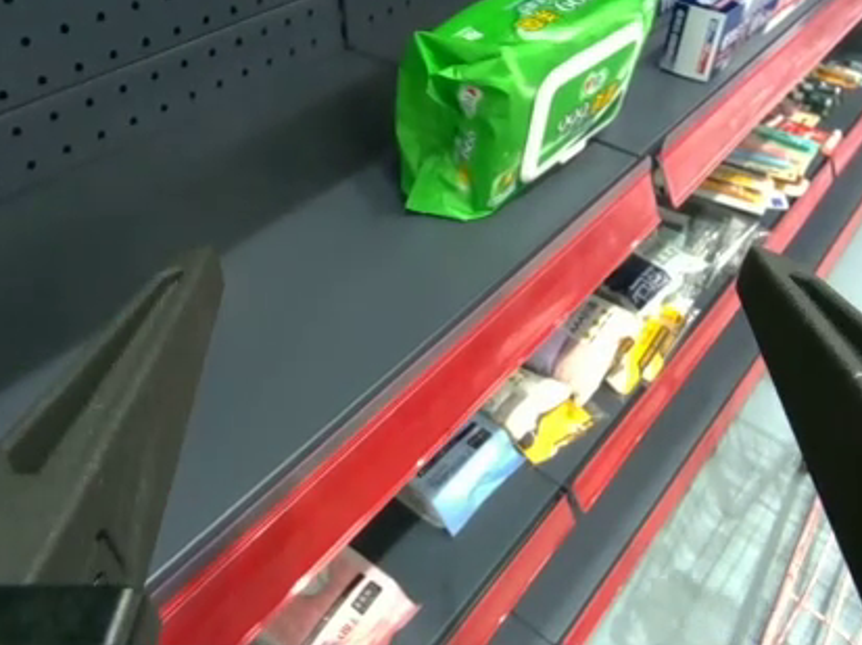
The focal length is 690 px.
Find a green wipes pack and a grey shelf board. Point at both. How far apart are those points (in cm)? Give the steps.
Green wipes pack: at (529, 88), depth ≈ 36.5 cm
Grey shelf board: at (289, 307), depth ≈ 36.2 cm
Gap across the image ≈ 17.2 cm
Depth gap = 36.5 - 36.2 = 0.3 cm
Distance = √(gap across the image² + depth gap²) = √(17.2² + 0.3²) = 17.2 cm
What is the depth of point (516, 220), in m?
0.415
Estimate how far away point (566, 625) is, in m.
1.025
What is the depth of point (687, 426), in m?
1.252
